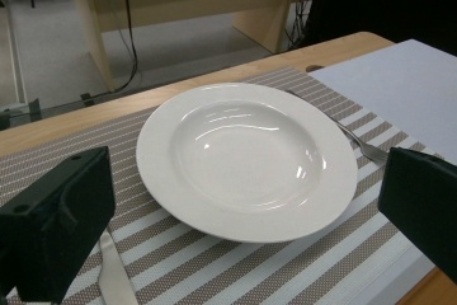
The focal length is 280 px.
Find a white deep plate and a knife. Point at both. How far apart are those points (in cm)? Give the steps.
White deep plate: pixel (246, 158), depth: about 30.0 cm
Knife: pixel (114, 272), depth: about 21.4 cm
Gap across the image: about 14.2 cm
Depth gap = 30.0 - 21.4 = 8.6 cm
Distance = sqrt(gap across the image^2 + depth gap^2) = sqrt(14.2^2 + 8.6^2) = 16.6 cm
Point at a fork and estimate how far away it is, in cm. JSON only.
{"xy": [361, 144], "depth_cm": 33.2}
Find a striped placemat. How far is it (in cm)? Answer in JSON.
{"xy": [232, 267], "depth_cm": 22.2}
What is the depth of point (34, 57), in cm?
184.3
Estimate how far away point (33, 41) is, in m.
2.01
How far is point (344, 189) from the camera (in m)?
0.24
